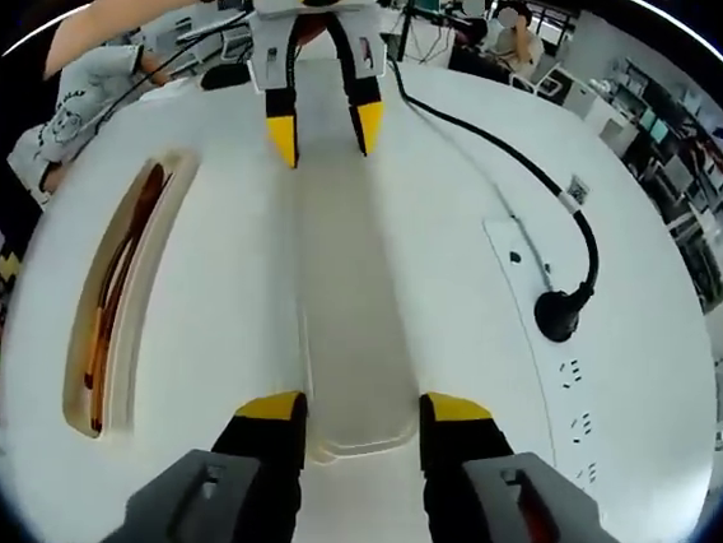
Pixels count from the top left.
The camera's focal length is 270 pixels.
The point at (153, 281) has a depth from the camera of 14.3 centimeters.
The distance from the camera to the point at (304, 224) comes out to 17.4 centimeters.
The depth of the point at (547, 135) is 32.5 centimeters.
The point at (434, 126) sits 26.6 centimeters from the camera.
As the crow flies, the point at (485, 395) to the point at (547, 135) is 43.2 centimeters.
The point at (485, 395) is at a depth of 12.6 centimeters.
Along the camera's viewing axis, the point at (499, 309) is 15.4 centimeters out.
